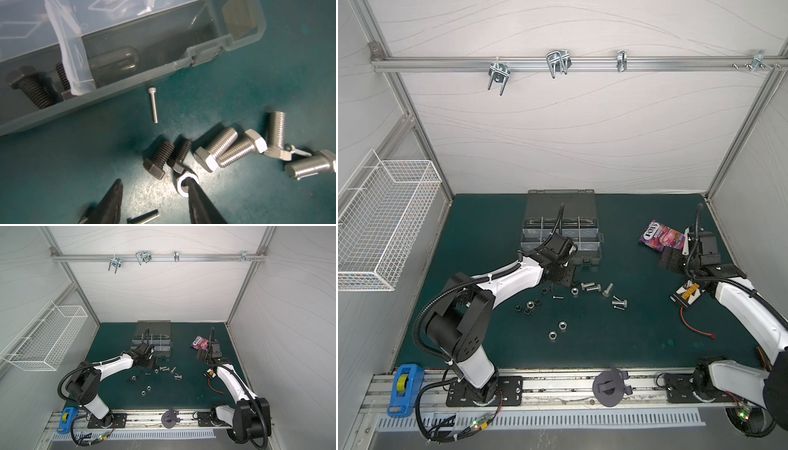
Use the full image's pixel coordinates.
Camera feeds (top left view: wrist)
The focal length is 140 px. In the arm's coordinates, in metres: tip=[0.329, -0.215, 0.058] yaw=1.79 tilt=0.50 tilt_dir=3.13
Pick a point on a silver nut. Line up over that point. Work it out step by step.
Silver nut: pixel (182, 186)
Where the gripper would land: (149, 171)
Error right in the image: about 0.037 m
Error up in the image: about -0.022 m
Image right, in the arm's axes = (cos(yaw), sin(yaw)) = (cos(1.79), sin(1.79)) = (-0.217, 0.976)
Image up, in the arm's axes = (-sin(yaw), cos(yaw)) = (-0.976, -0.217)
Move = error right * image right + error up * image up = 0.037 * (-0.217, 0.976) + (-0.022) * (-0.976, -0.217) = (0.013, 0.041) m
Target = tip + move = (0.329, -0.215) + (0.013, 0.041) = (0.342, -0.174) m
Distance to move = sqrt(0.013^2 + 0.041^2) = 0.043 m
Lined up before moving (within 0.02 m)? 0.043 >= 0.02, so no
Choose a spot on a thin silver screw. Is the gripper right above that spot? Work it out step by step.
Thin silver screw: pixel (143, 221)
Where the gripper would land: (149, 171)
Error right in the image: about -0.005 m
Error up in the image: about -0.057 m
Image right, in the arm's axes = (cos(yaw), sin(yaw)) = (cos(1.79), sin(1.79)) = (-0.217, 0.976)
Image up, in the arm's axes = (-sin(yaw), cos(yaw)) = (-0.976, -0.217)
Move = error right * image right + error up * image up = -0.005 * (-0.217, 0.976) + (-0.057) * (-0.976, -0.217) = (0.057, 0.007) m
Target = tip + move = (0.329, -0.215) + (0.057, 0.007) = (0.386, -0.208) m
Distance to move = sqrt(0.057^2 + 0.007^2) = 0.057 m
Lined up (within 0.02 m)? 0.057 >= 0.02, so no
